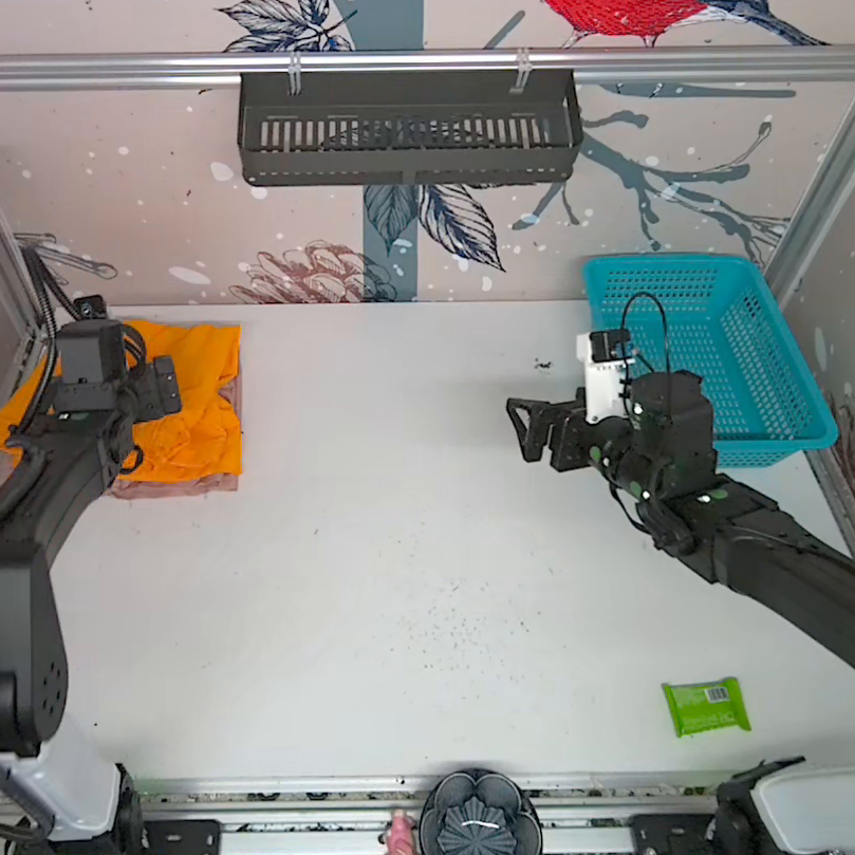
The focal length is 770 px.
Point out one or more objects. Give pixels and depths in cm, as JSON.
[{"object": "horizontal aluminium frame bar", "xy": [251, 63], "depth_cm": 95.4}, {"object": "black round flower-shaped bowl", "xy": [482, 839], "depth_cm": 74.8}]
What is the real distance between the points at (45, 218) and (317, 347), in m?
0.451
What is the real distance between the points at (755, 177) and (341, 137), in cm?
58.2
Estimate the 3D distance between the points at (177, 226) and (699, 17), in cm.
74.3
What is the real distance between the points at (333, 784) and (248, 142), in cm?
73.8
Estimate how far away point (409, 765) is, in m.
0.795
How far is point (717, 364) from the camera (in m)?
1.156
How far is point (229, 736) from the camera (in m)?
0.826
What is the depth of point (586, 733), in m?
0.830
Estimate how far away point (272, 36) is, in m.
0.943
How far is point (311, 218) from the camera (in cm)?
114.4
